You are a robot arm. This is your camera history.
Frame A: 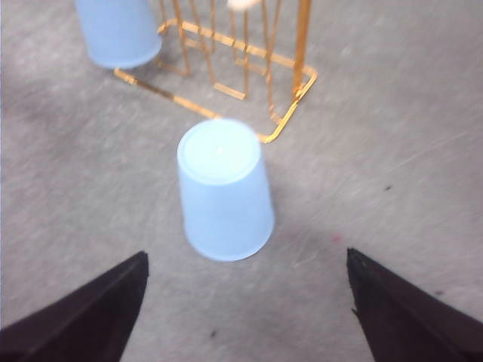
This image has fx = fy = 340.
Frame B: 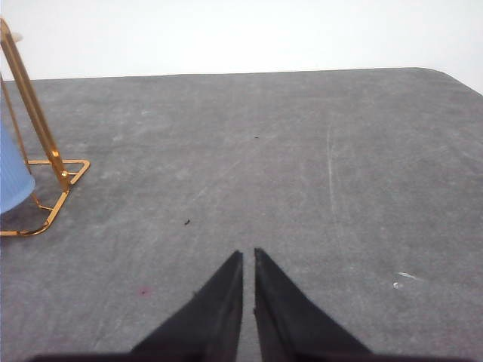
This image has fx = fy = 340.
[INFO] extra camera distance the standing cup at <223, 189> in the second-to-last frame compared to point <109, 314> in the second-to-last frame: 126 mm
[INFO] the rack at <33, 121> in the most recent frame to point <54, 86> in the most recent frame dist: 392 mm
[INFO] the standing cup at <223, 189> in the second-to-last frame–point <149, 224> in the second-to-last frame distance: 125 mm
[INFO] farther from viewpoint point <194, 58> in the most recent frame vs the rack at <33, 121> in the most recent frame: Point <194, 58> in the most recent frame
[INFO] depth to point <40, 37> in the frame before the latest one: 468 mm
